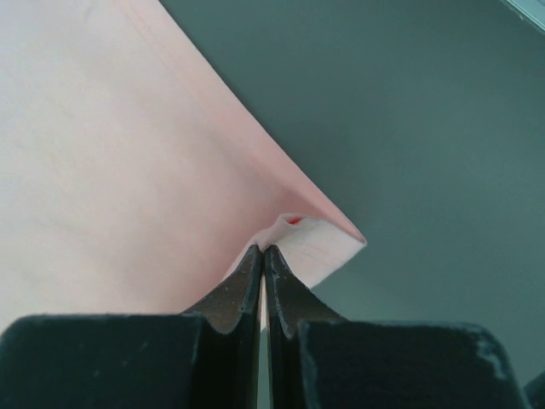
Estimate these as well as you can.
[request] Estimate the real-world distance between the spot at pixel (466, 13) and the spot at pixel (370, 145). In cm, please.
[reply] 9.3 centimeters
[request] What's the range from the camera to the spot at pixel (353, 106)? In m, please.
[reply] 0.213 meters
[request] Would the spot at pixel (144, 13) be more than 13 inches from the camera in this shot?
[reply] No
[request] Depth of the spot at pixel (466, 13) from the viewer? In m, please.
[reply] 0.194 meters
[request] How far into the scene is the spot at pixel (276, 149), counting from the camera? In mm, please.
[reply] 225 millimeters
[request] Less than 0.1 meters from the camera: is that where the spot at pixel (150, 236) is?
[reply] No
